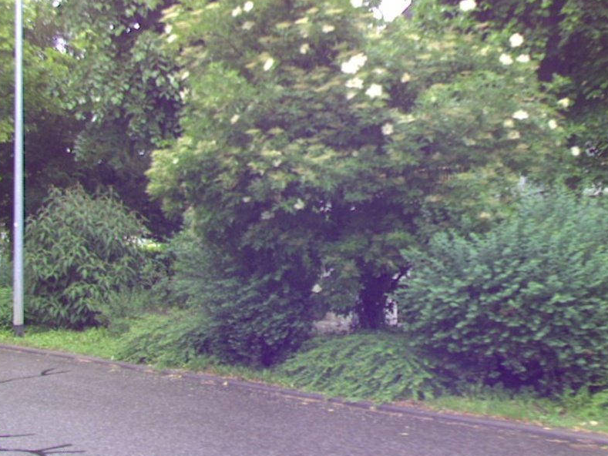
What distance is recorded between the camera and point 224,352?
10271 millimetres

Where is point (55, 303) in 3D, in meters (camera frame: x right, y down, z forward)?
(-4.72, 1.40, 14.59)

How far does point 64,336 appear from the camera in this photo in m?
14.1

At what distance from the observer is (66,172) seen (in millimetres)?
21327

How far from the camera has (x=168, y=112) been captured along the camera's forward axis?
16.6m

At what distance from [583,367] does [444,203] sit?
224cm

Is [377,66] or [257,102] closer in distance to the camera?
[377,66]

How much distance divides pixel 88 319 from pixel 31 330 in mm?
1366

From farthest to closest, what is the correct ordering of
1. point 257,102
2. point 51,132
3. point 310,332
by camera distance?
1. point 51,132
2. point 310,332
3. point 257,102

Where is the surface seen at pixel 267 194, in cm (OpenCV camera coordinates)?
(-40, -35, 835)

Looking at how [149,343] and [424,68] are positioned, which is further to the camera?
[149,343]

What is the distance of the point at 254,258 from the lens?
10.1 m

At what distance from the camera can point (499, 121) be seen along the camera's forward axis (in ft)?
28.3

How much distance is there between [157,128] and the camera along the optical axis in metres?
15.6

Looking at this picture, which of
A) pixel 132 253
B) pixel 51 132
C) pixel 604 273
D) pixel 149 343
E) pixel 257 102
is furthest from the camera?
pixel 51 132

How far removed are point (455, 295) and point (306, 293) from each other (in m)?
2.43

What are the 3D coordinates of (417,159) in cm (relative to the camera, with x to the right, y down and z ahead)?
(115, -68, 780)

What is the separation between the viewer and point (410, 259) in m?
8.05

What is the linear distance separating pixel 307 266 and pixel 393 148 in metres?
2.08

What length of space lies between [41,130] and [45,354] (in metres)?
11.3

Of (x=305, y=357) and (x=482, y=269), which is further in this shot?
(x=305, y=357)

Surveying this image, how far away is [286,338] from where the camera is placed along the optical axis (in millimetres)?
9361

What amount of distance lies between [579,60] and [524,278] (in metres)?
7.29
